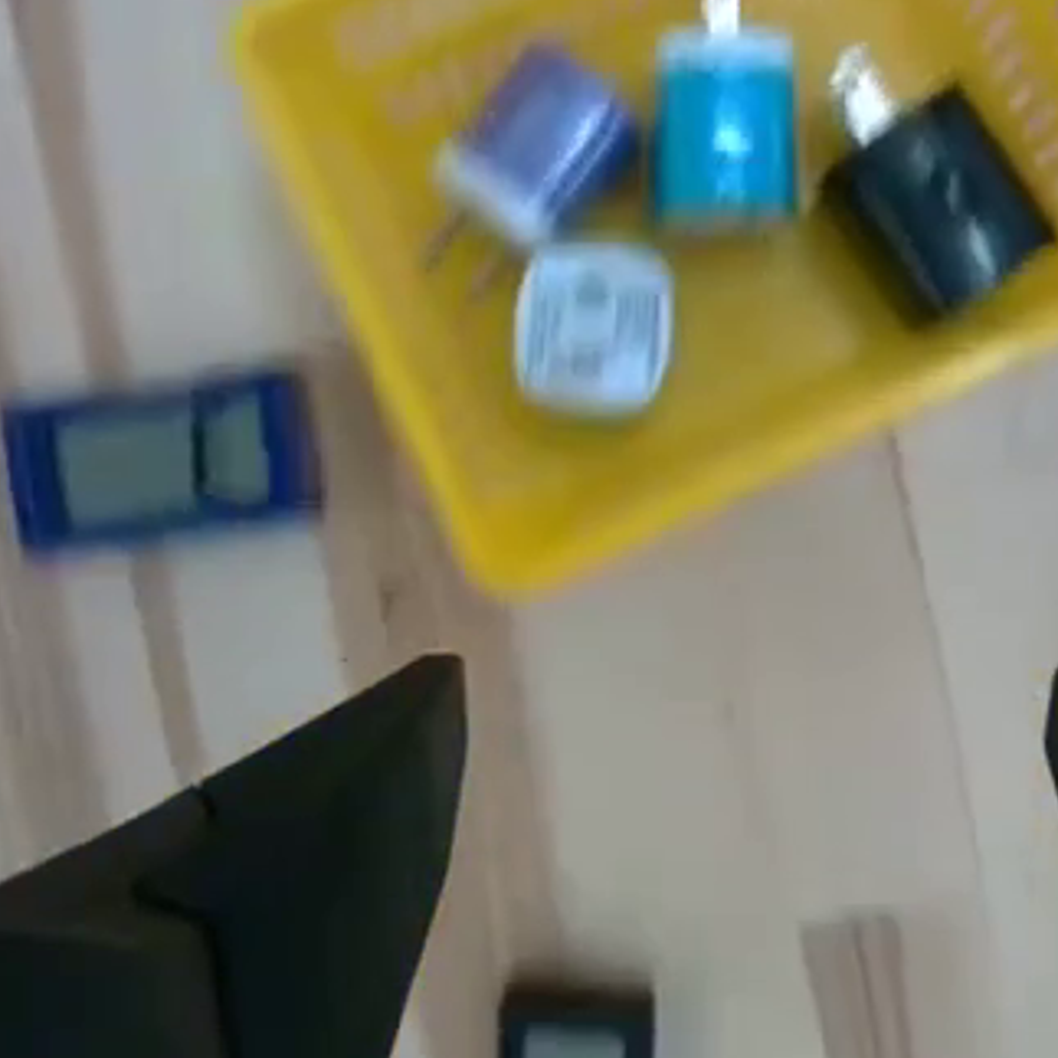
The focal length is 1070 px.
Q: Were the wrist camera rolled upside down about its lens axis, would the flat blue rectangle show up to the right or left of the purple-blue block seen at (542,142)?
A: right
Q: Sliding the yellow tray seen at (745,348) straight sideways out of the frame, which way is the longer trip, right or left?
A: left
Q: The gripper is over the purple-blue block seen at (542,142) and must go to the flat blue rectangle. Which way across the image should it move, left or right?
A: left
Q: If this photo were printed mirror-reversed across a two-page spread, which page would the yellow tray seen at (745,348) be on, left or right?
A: left
